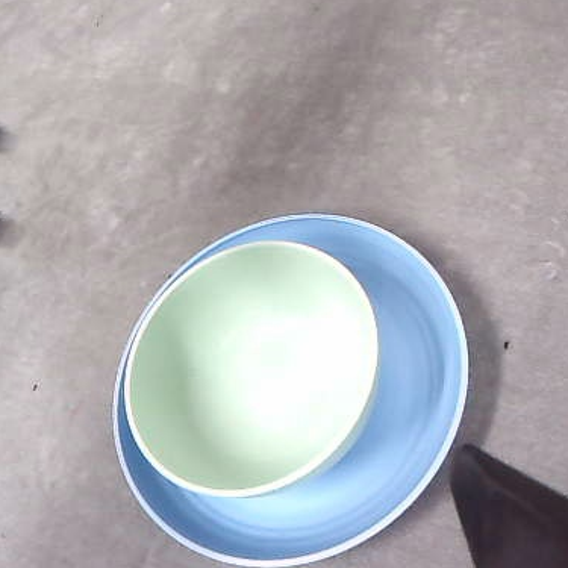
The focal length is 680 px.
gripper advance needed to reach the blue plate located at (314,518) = 17.3 centimetres.
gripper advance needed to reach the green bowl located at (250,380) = 24.6 centimetres.
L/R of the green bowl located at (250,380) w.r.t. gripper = Right.
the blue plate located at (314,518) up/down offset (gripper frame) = 15.0 centimetres down.
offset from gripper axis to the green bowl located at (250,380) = 2.9 centimetres to the right; 11.1 centimetres down.
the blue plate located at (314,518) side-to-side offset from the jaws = 5.6 centimetres to the right.
